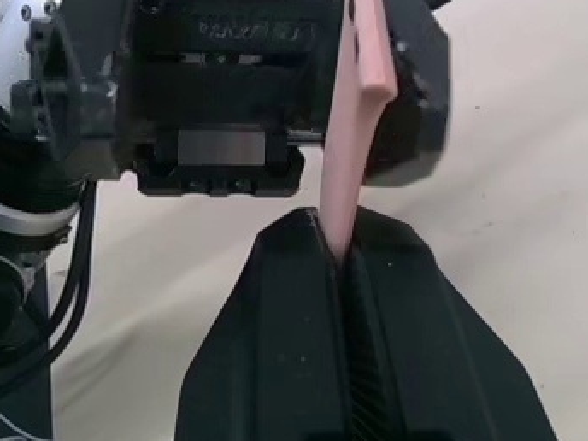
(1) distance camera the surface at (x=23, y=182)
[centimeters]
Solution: The camera is 26.8 cm from the surface at (x=23, y=182).
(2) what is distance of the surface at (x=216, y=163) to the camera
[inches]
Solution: About 5.8 in.
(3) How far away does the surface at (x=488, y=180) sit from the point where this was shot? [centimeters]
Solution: The surface at (x=488, y=180) sits about 31.9 cm away.
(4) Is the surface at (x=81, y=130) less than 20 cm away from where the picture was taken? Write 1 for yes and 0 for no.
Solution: 1
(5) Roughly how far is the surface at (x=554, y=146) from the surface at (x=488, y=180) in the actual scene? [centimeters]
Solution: Roughly 3.4 cm.
